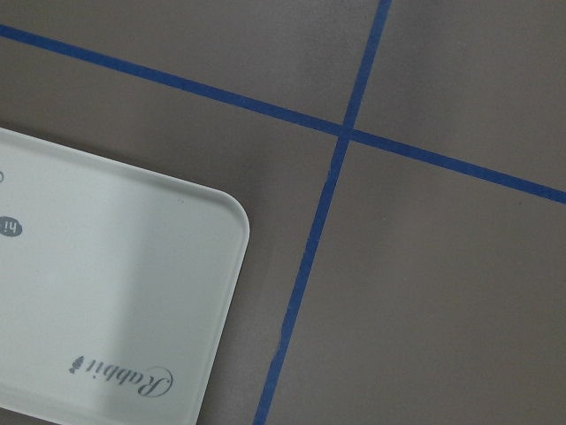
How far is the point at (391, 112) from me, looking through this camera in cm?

Its depth is about 35.6 cm.

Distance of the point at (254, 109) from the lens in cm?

35.6 cm from the camera.

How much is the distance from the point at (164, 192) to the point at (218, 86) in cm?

It comes to 10.4 cm.

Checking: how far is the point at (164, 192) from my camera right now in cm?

Looks like 35.2 cm.

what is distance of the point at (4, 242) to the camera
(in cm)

35.2 cm, roughly.

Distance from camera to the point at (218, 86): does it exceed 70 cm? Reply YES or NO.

NO

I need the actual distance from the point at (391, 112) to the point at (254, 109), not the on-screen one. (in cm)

The distance is about 12.0 cm.

